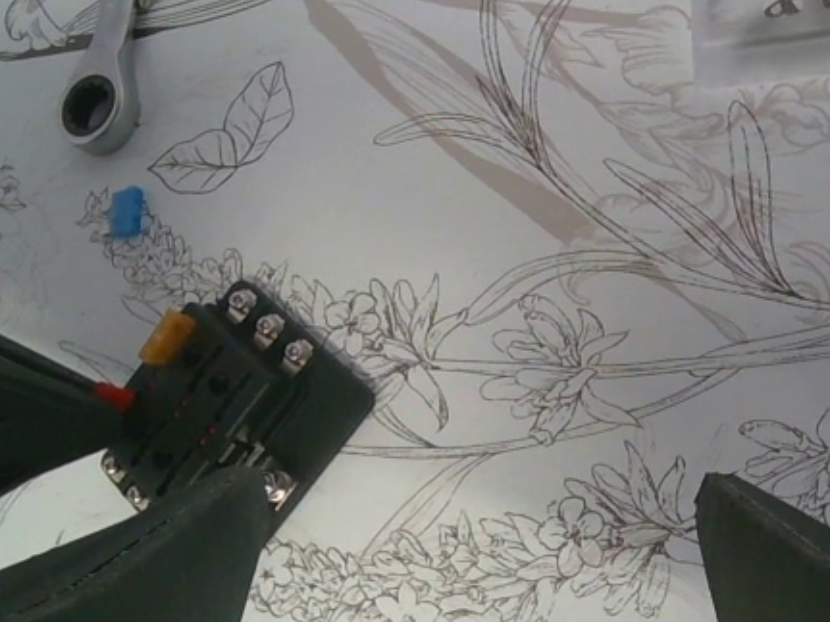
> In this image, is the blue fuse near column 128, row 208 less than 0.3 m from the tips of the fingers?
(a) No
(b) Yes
(b)
